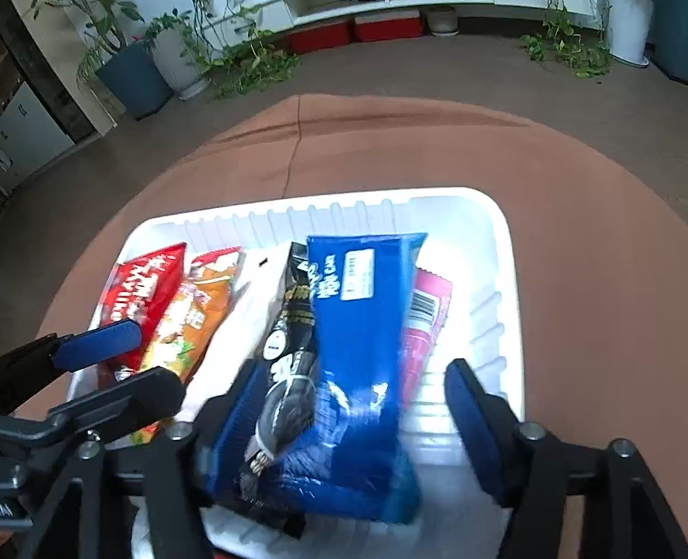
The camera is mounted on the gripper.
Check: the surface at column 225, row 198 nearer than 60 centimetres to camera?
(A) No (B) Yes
B
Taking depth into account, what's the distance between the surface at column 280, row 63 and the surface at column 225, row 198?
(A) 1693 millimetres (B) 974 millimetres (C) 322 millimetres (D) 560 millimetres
A
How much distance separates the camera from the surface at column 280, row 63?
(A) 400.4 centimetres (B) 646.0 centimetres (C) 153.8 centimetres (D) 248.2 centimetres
C
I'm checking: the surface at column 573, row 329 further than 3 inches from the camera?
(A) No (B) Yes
B
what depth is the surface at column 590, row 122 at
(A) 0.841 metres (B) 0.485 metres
A
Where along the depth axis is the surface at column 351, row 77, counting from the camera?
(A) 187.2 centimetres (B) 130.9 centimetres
B
